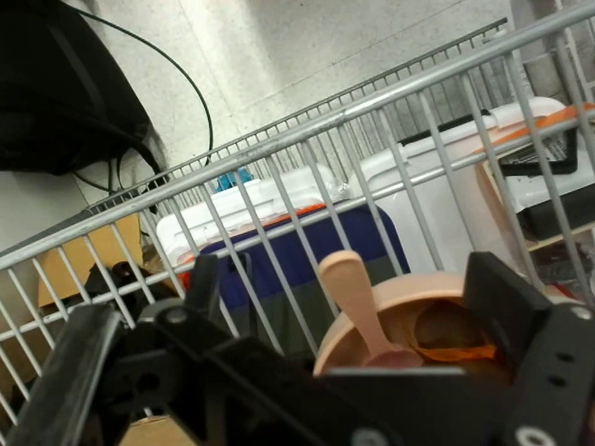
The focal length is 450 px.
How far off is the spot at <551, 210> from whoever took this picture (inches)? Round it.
approx. 22in

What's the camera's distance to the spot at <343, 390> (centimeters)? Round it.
approx. 10cm

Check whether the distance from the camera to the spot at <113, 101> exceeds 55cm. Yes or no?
yes

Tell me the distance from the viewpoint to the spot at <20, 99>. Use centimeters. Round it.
approx. 61cm

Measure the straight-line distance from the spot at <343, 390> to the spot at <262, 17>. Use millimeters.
approx. 909mm

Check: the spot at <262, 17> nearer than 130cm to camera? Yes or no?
yes

